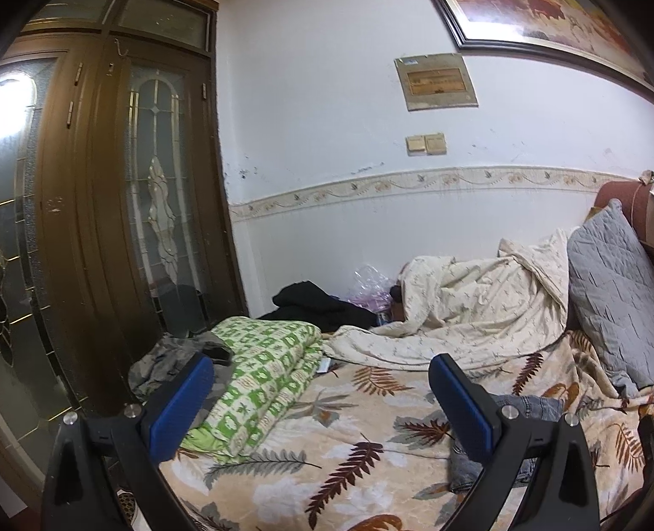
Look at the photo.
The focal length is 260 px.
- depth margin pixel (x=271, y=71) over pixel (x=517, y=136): 34.7 centimetres
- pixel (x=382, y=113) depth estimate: 98.3 centimetres
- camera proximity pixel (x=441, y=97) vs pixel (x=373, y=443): Pixel (x=373, y=443)
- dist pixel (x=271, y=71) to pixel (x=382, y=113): 69.0 centimetres
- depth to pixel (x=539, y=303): 60.8 centimetres
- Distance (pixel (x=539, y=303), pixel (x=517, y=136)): 69.8 centimetres
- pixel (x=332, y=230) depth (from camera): 120.2 centimetres
